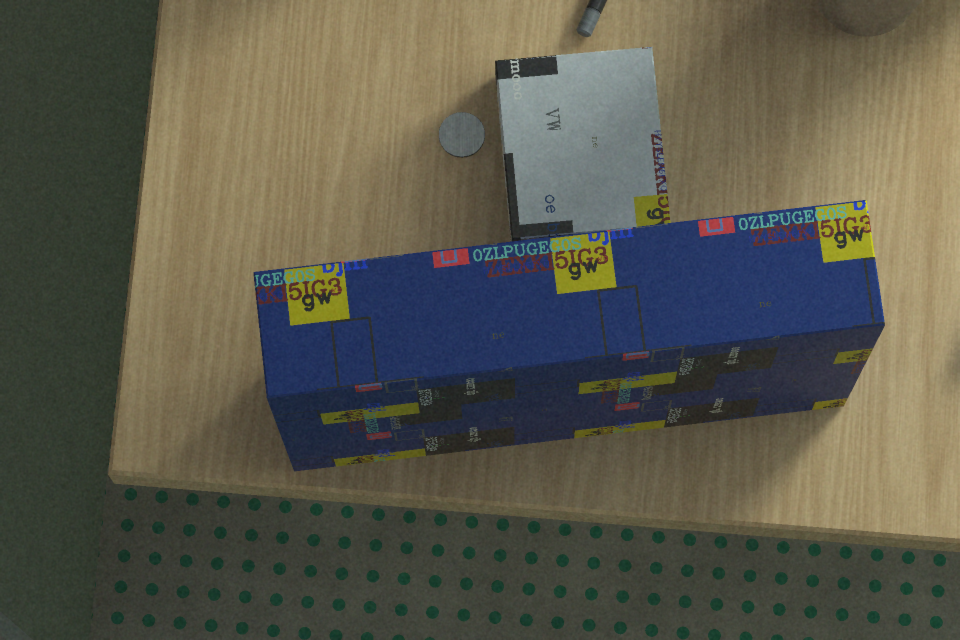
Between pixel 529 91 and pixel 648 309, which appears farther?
pixel 529 91

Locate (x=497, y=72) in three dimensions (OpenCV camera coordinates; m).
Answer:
(0.008, -0.117, 1.589)

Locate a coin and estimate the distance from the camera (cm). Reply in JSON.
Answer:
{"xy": [461, 134], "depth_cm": 160.8}

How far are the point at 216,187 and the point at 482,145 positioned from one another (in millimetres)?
129

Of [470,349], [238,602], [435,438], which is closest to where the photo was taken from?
[470,349]

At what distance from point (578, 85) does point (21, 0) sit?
0.50 meters

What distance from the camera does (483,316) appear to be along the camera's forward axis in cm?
140.5

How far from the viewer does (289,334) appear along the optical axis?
1.41 meters

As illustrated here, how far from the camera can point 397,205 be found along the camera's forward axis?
1.60 meters

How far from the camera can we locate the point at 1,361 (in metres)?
2.00

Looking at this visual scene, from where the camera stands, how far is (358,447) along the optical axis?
153.4 cm

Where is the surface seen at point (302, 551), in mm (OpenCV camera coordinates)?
(-132, 172, 2492)

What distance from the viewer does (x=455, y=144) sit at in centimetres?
160.7

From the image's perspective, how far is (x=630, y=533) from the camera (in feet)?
8.18

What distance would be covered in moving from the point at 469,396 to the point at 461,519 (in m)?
1.05

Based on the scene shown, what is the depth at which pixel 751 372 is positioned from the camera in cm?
147.0

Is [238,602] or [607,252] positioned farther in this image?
[238,602]

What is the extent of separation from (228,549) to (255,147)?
92.3 cm
